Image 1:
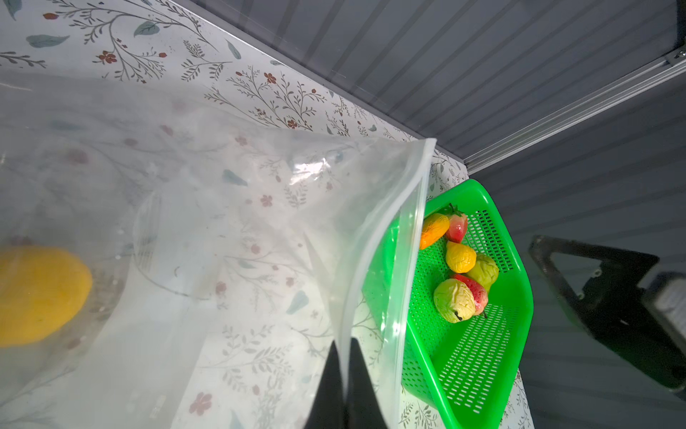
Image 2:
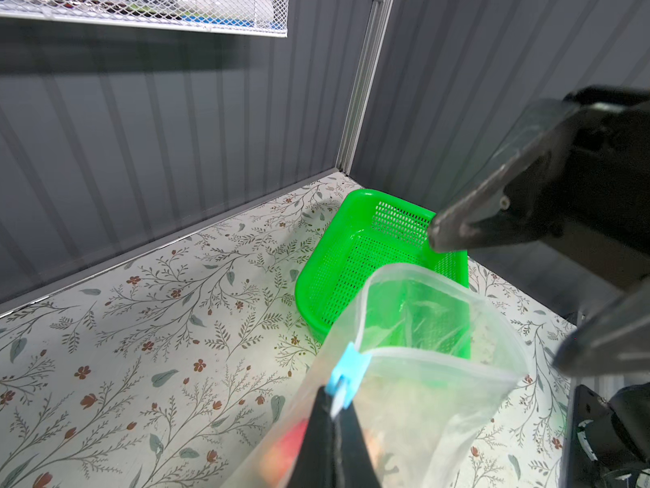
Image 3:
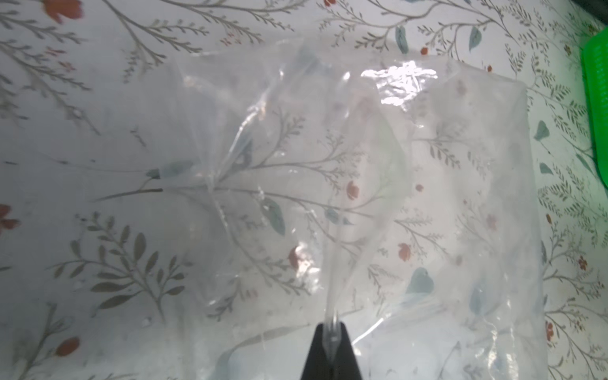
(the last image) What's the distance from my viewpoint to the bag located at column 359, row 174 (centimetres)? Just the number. 17.9
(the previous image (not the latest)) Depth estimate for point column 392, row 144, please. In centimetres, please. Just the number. 78.6
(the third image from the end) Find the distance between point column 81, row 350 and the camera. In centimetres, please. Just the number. 18.0
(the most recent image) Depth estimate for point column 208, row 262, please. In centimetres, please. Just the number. 14.2
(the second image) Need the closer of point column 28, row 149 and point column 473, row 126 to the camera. point column 28, row 149
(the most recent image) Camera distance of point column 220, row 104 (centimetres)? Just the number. 15.6
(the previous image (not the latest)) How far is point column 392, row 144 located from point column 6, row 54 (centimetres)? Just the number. 72.8
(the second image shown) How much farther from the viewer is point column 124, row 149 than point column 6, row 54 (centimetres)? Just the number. 13.1
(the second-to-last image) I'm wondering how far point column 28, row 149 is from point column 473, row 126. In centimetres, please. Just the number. 79.0
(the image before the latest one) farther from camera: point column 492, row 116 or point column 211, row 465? point column 492, row 116
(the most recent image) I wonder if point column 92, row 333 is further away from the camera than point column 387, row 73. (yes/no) No
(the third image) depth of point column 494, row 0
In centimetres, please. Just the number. 26.3
